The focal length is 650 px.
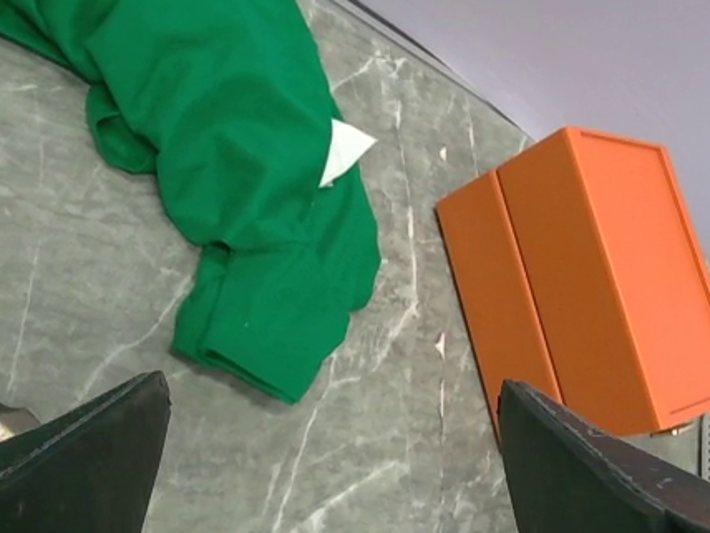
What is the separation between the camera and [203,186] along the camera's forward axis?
16.57 inches

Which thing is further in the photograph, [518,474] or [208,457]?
[208,457]

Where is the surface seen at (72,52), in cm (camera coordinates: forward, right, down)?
(40.0, -17.1, -12.9)

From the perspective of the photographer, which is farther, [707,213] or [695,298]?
[707,213]

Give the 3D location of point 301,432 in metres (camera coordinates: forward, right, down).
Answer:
(0.434, -0.036, 0.113)

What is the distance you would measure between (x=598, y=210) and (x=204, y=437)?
1.048ft

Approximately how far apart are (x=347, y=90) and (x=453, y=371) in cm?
26.0

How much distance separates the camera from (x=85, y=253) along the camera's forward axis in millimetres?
388

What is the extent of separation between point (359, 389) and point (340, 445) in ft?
0.150

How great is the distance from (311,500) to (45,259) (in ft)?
0.729

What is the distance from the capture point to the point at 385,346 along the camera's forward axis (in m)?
0.506

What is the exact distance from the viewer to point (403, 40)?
0.674 m

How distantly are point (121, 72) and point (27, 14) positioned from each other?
0.206 ft

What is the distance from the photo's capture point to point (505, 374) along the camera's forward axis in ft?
1.754

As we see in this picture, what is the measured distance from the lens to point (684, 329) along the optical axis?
0.505m

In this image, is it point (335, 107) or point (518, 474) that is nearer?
point (518, 474)

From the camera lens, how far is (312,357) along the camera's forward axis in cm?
41.8

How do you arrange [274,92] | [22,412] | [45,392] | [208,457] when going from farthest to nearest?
[274,92] > [208,457] > [45,392] > [22,412]

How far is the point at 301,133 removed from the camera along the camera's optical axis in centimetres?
45.1

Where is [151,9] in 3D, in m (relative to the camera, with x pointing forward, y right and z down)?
(0.411, -0.125, -0.158)

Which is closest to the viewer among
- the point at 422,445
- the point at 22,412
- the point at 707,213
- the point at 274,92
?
the point at 22,412

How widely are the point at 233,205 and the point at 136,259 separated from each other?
0.069 m

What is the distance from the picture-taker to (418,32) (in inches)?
26.45
